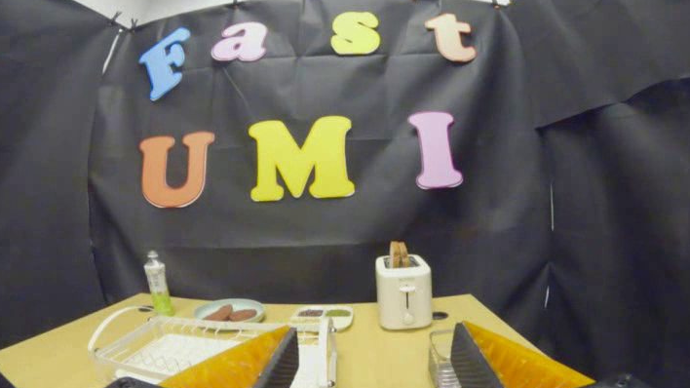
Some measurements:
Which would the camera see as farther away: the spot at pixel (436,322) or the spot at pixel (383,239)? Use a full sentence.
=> Ranking the spot at pixel (436,322) and the spot at pixel (383,239) by depth, the farther comes out as the spot at pixel (383,239).
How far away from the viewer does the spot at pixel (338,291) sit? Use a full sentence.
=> The estimated depth of the spot at pixel (338,291) from the camera is 988 millimeters.
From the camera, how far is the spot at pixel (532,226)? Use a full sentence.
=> The depth of the spot at pixel (532,226) is 974 millimeters.
